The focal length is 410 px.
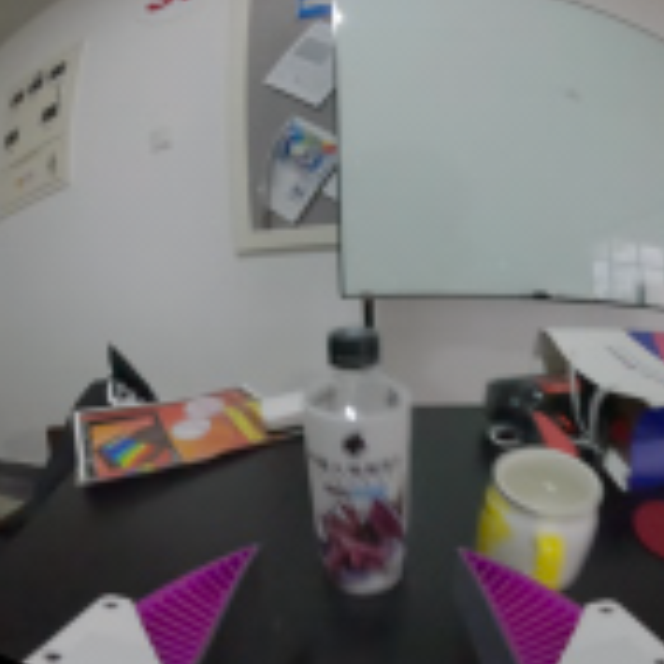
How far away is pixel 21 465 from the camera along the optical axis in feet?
5.51

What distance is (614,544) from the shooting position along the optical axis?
0.26 m

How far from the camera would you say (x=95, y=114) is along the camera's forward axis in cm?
118.9

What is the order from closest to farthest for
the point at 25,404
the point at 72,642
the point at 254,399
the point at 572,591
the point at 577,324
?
the point at 72,642, the point at 572,591, the point at 254,399, the point at 577,324, the point at 25,404

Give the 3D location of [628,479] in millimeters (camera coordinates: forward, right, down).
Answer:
(328, 316, 143)

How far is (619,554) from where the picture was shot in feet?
0.81

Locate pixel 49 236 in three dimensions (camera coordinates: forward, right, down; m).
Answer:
(1.330, -1.151, -0.446)

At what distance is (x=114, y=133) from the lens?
3.968 ft

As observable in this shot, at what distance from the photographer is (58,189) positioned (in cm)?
127.5

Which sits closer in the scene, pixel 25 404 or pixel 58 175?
pixel 58 175

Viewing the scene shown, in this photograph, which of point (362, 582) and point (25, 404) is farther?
point (25, 404)

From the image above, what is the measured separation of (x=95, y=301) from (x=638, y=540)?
1669mm

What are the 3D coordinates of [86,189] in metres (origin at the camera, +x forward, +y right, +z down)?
(1.272, -0.929, -0.582)

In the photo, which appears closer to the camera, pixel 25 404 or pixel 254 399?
pixel 254 399

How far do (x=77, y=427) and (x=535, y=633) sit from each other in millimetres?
598

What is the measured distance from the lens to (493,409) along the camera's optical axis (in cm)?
46.3

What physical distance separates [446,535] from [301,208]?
3.517 feet

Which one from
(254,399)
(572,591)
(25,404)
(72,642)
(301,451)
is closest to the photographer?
(72,642)

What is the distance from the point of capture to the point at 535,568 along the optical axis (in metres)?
0.21

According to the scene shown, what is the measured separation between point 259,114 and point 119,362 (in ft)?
2.81

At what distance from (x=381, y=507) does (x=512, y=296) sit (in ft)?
2.24

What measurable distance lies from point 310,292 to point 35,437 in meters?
1.59

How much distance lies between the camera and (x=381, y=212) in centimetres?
80.3
